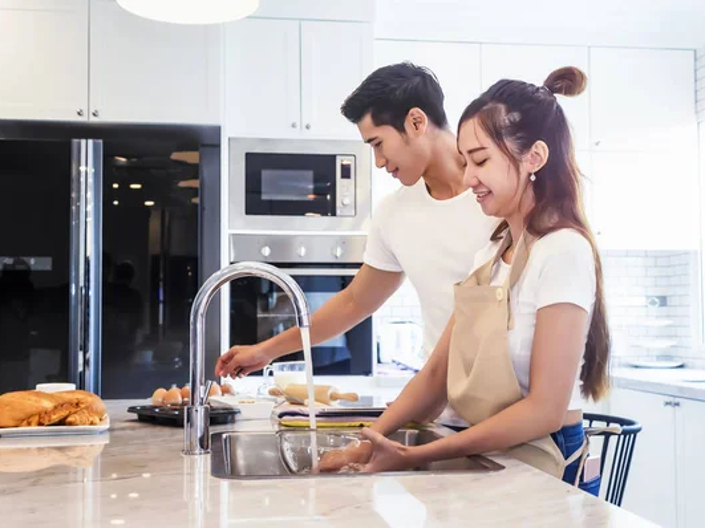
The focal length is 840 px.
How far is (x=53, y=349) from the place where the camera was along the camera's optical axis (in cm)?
337

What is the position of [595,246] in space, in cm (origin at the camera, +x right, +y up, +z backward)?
(41, 3, -142)

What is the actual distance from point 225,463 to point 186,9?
3.82 feet

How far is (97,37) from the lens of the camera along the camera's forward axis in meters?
3.55

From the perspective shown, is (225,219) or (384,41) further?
(384,41)

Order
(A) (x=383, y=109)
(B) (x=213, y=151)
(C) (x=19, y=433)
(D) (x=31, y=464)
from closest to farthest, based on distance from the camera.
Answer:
(D) (x=31, y=464) → (C) (x=19, y=433) → (A) (x=383, y=109) → (B) (x=213, y=151)

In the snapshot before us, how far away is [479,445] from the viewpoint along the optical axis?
1.30 meters

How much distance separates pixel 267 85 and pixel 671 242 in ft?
7.42

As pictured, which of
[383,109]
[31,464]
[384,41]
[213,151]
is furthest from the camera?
[384,41]

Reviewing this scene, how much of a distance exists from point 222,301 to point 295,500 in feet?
8.51

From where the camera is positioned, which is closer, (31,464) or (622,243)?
(31,464)

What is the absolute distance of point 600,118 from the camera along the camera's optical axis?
4.35 metres

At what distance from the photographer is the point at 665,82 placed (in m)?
4.44

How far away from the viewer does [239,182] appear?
3.66m

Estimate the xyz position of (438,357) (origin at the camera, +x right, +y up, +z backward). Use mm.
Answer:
(167, -181, -1632)

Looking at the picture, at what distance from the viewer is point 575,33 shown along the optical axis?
13.9 feet

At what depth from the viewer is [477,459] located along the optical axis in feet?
4.39

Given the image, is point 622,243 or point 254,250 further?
point 622,243

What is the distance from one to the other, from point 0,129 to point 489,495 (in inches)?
122

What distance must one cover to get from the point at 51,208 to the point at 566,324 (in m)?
2.62

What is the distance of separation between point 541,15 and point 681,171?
1183mm

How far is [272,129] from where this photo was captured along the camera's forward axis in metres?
3.71

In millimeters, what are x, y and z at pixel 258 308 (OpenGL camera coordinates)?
(-403, -190, -3619)
